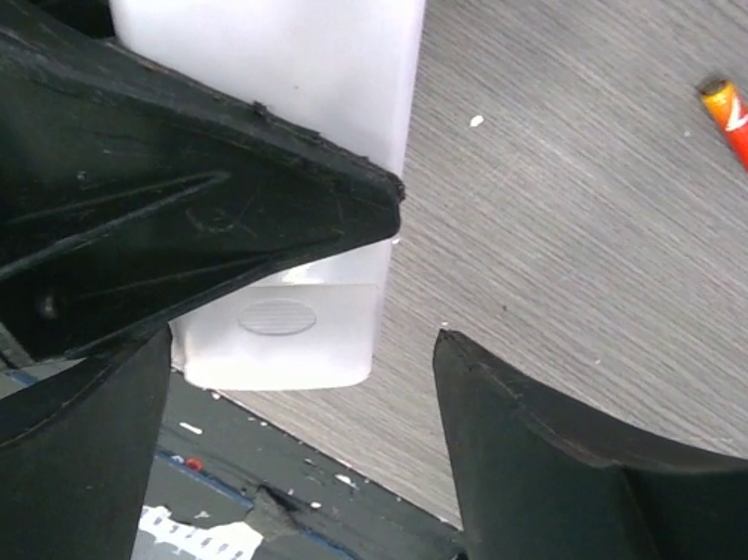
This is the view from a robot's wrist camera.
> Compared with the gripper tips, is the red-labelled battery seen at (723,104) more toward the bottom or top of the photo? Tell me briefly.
The red-labelled battery seen at (723,104) is nearer the top of the photo than the gripper tips.
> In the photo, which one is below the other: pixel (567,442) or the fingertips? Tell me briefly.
In the photo, pixel (567,442) is below the fingertips.
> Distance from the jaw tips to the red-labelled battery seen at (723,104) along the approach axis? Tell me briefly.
3.9 inches in the pointing direction.
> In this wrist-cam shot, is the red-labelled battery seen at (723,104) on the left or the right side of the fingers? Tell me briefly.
Right, judging by the image.
